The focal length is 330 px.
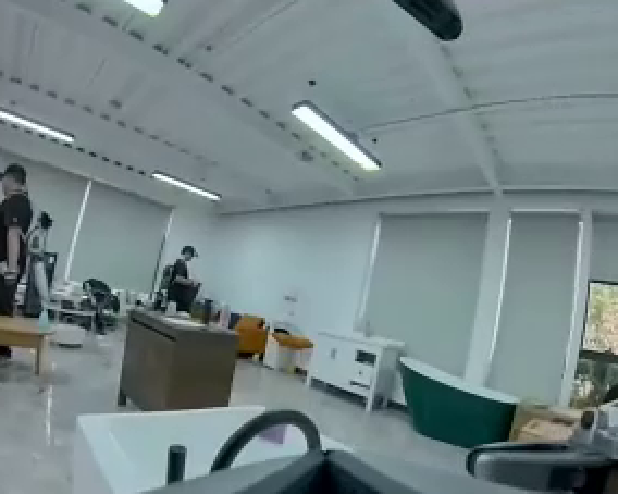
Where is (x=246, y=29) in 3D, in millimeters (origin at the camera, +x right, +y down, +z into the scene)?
(-456, -1606, 2222)

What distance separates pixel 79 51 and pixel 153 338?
9.242ft

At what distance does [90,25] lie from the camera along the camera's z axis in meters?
2.116

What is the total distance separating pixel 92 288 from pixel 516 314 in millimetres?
5796

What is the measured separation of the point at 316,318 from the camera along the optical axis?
185.82 inches

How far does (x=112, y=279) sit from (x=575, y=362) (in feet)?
21.900

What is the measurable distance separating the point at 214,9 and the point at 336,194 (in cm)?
311.8

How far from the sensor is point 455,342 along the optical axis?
137.04 inches

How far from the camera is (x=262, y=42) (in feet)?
7.688

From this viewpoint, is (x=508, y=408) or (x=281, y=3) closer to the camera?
(x=281, y=3)

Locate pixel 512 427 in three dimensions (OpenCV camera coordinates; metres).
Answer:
(1.715, 1.481, 2.220)

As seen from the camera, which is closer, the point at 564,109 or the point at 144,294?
the point at 564,109

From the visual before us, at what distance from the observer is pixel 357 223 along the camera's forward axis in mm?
4674

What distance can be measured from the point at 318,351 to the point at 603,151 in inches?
148.20

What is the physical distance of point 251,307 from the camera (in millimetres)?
5541

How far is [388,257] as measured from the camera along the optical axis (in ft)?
14.152

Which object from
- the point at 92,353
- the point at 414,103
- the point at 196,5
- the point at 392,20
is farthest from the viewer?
the point at 92,353

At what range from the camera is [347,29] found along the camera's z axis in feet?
6.782

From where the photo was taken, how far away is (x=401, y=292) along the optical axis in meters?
4.073

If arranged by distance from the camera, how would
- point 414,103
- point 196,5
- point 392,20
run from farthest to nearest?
point 414,103, point 196,5, point 392,20

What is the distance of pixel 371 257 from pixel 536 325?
2221 mm

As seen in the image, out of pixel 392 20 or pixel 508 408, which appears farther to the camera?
pixel 508 408

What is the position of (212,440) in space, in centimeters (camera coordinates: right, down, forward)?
(-35.6, 68.8, 103.4)
